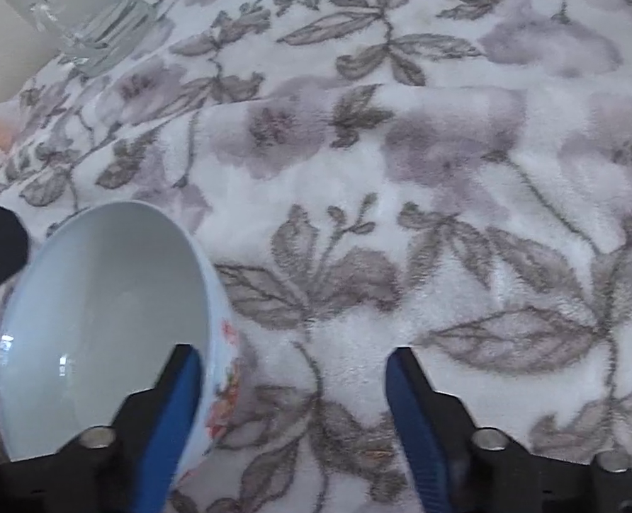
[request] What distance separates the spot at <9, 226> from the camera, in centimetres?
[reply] 8.6cm
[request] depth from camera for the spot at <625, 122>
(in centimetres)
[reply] 13.7cm
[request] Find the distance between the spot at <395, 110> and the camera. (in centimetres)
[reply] 17.6cm
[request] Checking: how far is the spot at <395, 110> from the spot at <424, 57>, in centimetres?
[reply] 3.7cm
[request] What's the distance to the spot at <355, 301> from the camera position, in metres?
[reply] 0.156m
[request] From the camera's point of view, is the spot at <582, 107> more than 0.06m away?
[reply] yes
